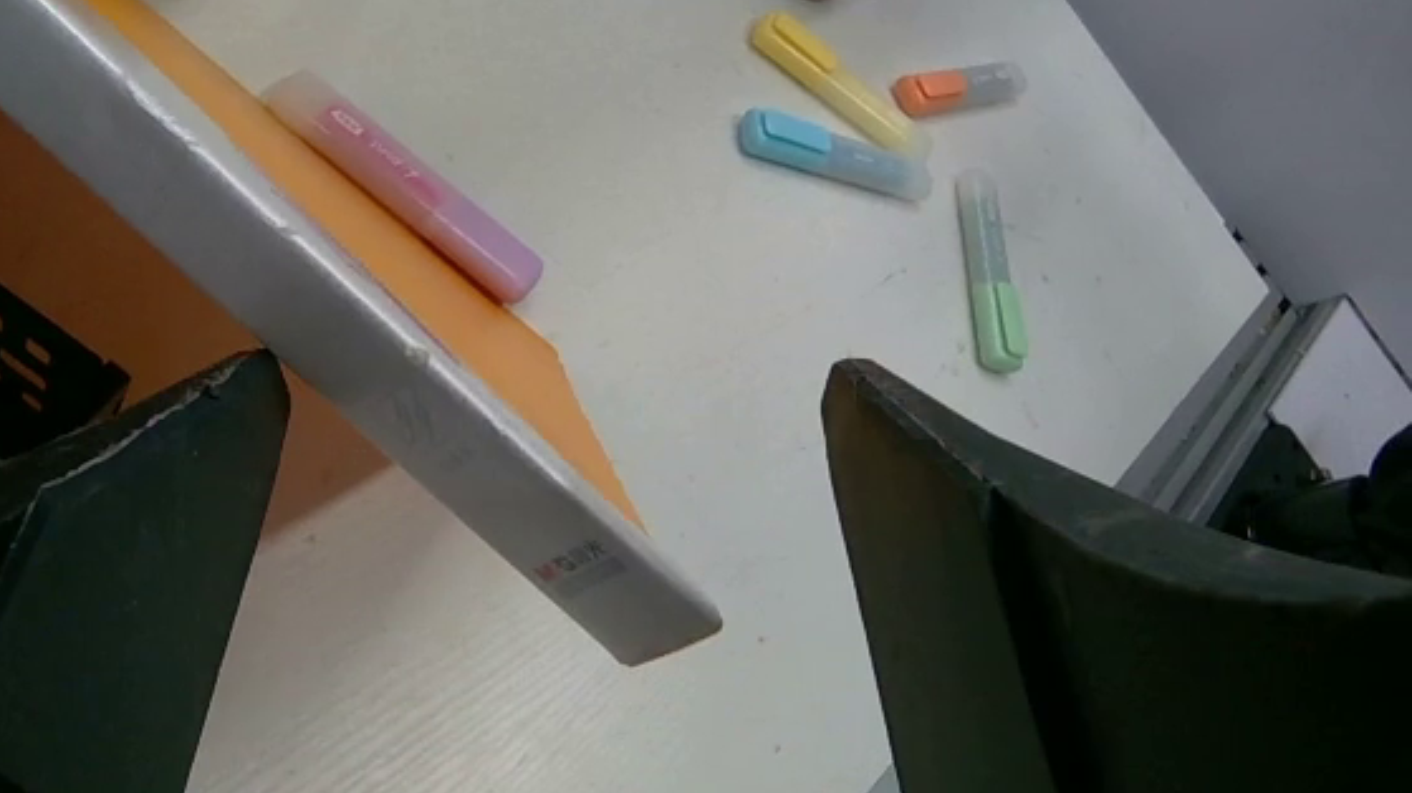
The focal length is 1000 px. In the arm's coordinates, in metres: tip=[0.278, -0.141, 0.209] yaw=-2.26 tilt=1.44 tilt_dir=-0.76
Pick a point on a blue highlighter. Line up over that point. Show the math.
Blue highlighter: pixel (774, 137)
Where the gripper would land: (261, 611)
Gap right in the picture ~ 0.198 m
Gap up in the picture ~ 0.234 m
Picture right, in the arm's axes = (cos(yaw), sin(yaw)) = (cos(-2.26), sin(-2.26)) = (-0.636, -0.772)
Picture up, in the arm's axes = (-sin(yaw), cos(yaw)) = (0.772, -0.636)
Move = gap right * picture right + gap up * picture up = 0.198 * (-0.636, -0.772) + 0.234 * (0.772, -0.636) = (0.055, -0.302) m
Goal = tip + move = (0.278, -0.141) + (0.055, -0.302) = (0.333, -0.443) m
Distance to move = sqrt(0.055**2 + (-0.302)**2) = 0.307 m
Already lined up (within 0.02 m)? 0.307 >= 0.02, so no
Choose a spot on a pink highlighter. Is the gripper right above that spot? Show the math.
Pink highlighter: pixel (319, 117)
Where the gripper would land: (261, 611)
Gap right in the picture ~ -0.012 m (as if seen from straight overhead; perspective puts the point's pixel right of the landing spot)
Gap up in the picture ~ 0.167 m
Picture right, in the arm's axes = (cos(yaw), sin(yaw)) = (cos(-2.26), sin(-2.26)) = (-0.636, -0.772)
Picture up, in the arm's axes = (-sin(yaw), cos(yaw)) = (0.772, -0.636)
Move = gap right * picture right + gap up * picture up = -0.012 * (-0.636, -0.772) + 0.167 * (0.772, -0.636) = (0.137, -0.097) m
Goal = tip + move = (0.278, -0.141) + (0.137, -0.097) = (0.415, -0.238) m
Distance to move = sqrt(0.137**2 + (-0.097)**2) = 0.168 m
Lined up (within 0.02 m)? 0.168 >= 0.02, so no
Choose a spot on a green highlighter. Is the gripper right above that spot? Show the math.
Green highlighter: pixel (993, 296)
Where the gripper would land: (261, 611)
Gap right in the picture ~ 0.344 m
Gap up in the picture ~ 0.190 m
Picture right, in the arm's axes = (cos(yaw), sin(yaw)) = (cos(-2.26), sin(-2.26)) = (-0.636, -0.772)
Picture up, in the arm's axes = (-sin(yaw), cos(yaw)) = (0.772, -0.636)
Move = gap right * picture right + gap up * picture up = 0.344 * (-0.636, -0.772) + 0.190 * (0.772, -0.636) = (-0.072, -0.386) m
Goal = tip + move = (0.278, -0.141) + (-0.072, -0.386) = (0.206, -0.527) m
Distance to move = sqrt((-0.072)**2 + (-0.386)**2) = 0.393 m
Lined up (within 0.02 m)? 0.393 >= 0.02, so no
